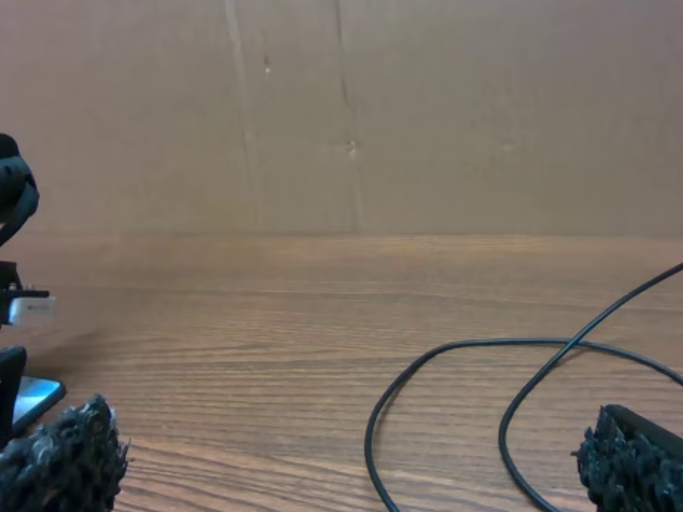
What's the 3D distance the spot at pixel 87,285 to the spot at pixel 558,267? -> 56.3 centimetres.
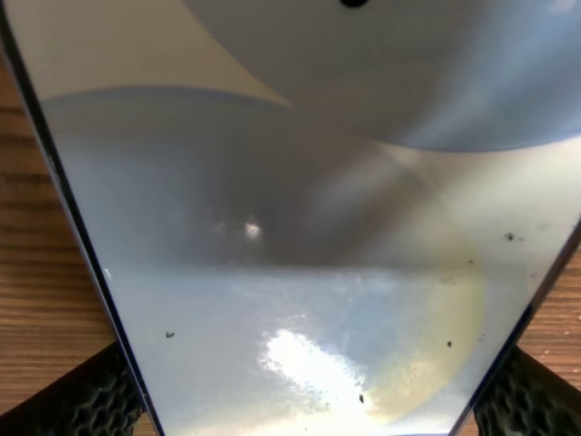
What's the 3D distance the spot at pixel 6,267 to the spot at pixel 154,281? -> 3.8 centimetres.
